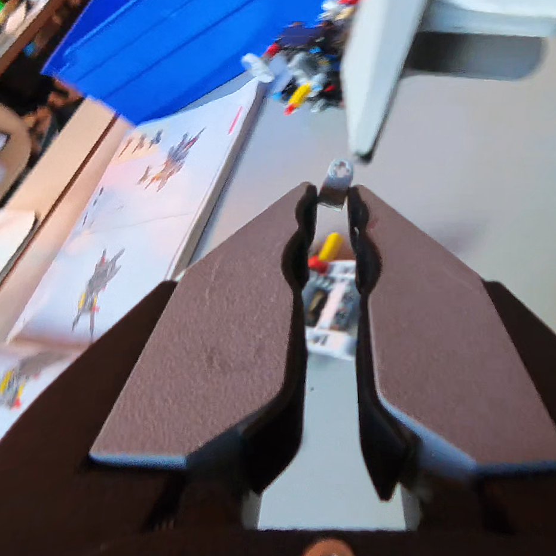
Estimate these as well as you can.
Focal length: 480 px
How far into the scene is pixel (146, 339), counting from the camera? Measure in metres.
Approximately 0.087 metres.

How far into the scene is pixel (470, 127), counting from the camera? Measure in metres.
Approximately 0.229 metres.

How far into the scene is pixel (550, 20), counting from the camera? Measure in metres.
Approximately 0.118 metres.

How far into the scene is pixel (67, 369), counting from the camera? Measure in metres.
Approximately 0.083 metres.

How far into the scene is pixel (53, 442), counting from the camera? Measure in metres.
Approximately 0.073 metres.

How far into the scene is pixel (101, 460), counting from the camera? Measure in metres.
Approximately 0.070 metres.

